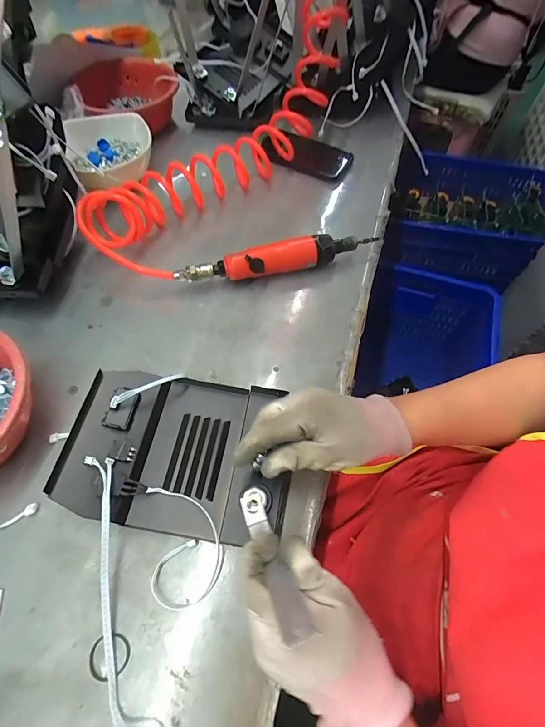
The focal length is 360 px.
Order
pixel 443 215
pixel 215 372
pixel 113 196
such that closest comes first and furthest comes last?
pixel 215 372 → pixel 113 196 → pixel 443 215

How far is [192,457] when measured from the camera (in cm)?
36.6

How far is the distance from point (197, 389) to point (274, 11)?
31.15 inches

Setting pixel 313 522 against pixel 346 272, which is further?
pixel 346 272

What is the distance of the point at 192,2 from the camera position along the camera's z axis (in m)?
1.010

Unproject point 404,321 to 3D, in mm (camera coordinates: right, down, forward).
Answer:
(441, -138, 1186)

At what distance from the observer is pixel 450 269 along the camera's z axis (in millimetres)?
1288

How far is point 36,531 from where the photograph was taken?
1.096ft

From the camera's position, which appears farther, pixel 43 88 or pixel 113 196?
pixel 43 88

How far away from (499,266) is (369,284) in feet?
3.338

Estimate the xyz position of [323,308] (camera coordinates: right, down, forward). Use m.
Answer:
(0.066, -0.071, 0.460)

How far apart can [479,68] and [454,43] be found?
0.135 m

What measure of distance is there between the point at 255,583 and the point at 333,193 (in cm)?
56.2

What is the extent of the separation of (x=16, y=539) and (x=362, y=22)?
95.9cm

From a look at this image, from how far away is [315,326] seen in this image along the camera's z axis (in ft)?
1.469

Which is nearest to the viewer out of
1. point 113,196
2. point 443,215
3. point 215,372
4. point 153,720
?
point 153,720

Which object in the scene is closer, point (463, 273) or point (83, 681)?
point (83, 681)

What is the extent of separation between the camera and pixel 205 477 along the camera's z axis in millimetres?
356

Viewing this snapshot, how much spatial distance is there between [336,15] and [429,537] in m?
0.802

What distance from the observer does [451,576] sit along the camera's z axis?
0.974 feet

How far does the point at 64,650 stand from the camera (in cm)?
29.2

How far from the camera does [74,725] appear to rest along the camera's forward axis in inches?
10.64

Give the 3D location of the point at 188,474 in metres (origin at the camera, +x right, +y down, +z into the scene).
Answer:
(-0.084, 0.111, 0.355)
